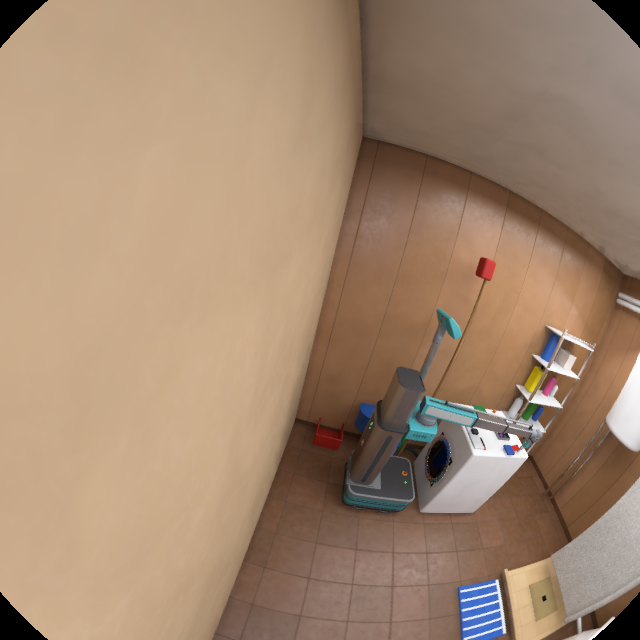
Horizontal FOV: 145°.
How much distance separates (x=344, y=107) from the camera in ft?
2.160

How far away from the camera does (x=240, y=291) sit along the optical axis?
0.371 metres

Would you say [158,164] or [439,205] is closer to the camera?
[158,164]

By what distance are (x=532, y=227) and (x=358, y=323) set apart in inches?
69.91

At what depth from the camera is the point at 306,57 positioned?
260 millimetres

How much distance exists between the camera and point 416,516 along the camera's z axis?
5.270 ft

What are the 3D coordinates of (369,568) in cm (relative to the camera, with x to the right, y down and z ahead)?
(35.0, 175.8, 114.8)

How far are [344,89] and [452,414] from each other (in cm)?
175.0

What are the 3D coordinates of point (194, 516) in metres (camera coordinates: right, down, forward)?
(-0.233, 0.366, 0.330)

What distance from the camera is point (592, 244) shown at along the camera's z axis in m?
1.356

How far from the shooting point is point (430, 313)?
1.919 metres

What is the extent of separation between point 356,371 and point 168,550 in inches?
80.61

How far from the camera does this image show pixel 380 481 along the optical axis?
5.500 ft

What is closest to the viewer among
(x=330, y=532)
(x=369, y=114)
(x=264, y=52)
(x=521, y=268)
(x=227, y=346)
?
(x=264, y=52)

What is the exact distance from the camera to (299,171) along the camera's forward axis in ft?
1.528

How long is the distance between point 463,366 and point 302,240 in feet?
6.572

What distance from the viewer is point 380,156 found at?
1.577 metres

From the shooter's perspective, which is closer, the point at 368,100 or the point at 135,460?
the point at 135,460

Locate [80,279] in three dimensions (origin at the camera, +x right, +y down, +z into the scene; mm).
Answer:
(-145, -25, 103)

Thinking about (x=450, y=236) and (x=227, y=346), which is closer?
(x=227, y=346)

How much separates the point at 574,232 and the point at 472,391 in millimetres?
1888

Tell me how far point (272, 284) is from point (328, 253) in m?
1.003

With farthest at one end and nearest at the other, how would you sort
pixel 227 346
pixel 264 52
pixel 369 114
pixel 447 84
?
pixel 369 114 → pixel 447 84 → pixel 227 346 → pixel 264 52
